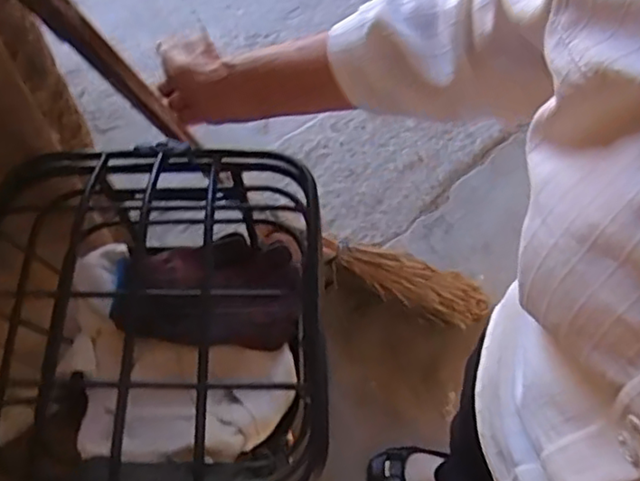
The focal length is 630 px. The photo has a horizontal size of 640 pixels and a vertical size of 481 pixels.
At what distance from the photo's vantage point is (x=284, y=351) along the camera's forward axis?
672 mm

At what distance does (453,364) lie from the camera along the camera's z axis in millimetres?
1257

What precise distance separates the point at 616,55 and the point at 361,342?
42.00 inches

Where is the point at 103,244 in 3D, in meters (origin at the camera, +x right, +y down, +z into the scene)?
(-0.248, 0.005, 0.726)

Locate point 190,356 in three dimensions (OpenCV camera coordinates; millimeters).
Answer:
(-139, 125, 681)

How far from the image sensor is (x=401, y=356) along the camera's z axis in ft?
4.143

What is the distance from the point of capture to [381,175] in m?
1.425

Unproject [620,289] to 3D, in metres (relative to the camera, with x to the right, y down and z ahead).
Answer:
(0.117, 0.019, 0.246)

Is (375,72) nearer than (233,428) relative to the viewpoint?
Yes

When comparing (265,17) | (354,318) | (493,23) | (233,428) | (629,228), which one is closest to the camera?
(629,228)

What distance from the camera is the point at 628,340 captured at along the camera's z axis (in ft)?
0.817

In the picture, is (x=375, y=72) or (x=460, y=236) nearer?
(x=375, y=72)

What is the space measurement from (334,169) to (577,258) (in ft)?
3.840

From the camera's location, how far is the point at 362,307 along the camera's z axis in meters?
1.309

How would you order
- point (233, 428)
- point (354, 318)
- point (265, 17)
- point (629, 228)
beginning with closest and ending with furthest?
point (629, 228) < point (233, 428) < point (354, 318) < point (265, 17)

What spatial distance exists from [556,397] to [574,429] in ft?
0.065

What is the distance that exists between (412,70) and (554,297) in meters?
0.234

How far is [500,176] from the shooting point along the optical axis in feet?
4.709

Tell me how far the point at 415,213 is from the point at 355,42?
937mm

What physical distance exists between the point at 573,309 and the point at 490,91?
19.6 cm

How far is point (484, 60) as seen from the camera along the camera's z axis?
408mm

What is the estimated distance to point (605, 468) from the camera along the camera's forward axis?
0.284 meters
